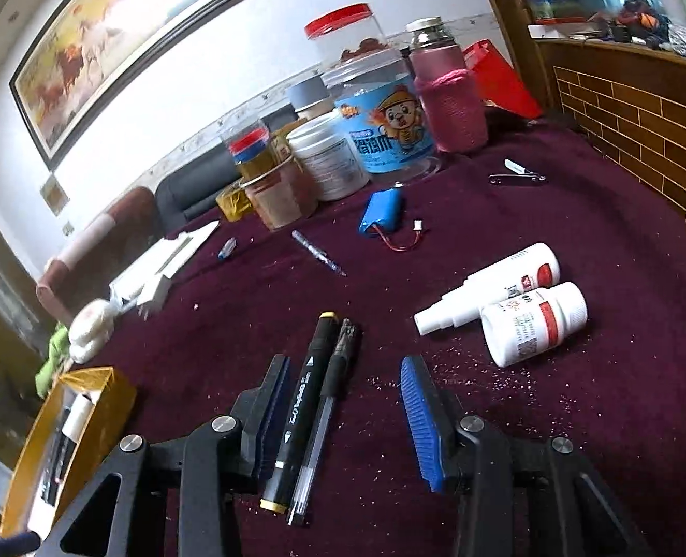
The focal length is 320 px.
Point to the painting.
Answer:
[123,31]

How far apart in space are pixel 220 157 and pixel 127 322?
1211mm

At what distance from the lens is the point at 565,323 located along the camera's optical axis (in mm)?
131

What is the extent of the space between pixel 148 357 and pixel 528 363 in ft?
1.269

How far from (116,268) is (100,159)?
90.2cm

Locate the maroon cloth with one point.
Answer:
(600, 399)

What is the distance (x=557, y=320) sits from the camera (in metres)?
0.131

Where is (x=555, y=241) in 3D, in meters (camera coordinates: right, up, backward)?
(0.160, 0.028, -0.200)

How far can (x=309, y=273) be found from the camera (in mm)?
310

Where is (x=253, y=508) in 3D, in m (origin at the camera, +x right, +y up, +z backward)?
(-0.053, -0.135, -0.146)

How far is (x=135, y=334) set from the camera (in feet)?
1.297

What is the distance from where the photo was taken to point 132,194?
1571mm

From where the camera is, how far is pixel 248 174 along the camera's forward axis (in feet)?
1.231

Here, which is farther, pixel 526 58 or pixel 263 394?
pixel 526 58

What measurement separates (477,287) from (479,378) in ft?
0.174

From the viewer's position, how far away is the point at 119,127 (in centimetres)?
144.3

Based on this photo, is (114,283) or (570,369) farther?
(114,283)

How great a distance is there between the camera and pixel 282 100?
144.4cm

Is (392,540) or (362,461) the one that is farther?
(362,461)
